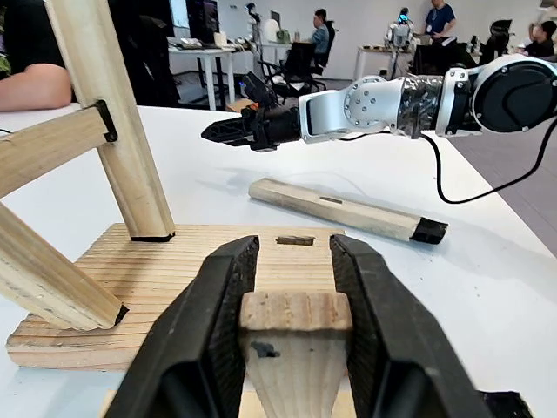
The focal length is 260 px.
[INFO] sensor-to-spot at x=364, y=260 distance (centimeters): 8
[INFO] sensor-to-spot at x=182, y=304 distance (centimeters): 6
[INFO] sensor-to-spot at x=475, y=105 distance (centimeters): 26
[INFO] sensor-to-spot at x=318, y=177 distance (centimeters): 40
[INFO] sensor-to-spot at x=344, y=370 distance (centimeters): 7
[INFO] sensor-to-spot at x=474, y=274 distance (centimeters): 25
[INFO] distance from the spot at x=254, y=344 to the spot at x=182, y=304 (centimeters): 2
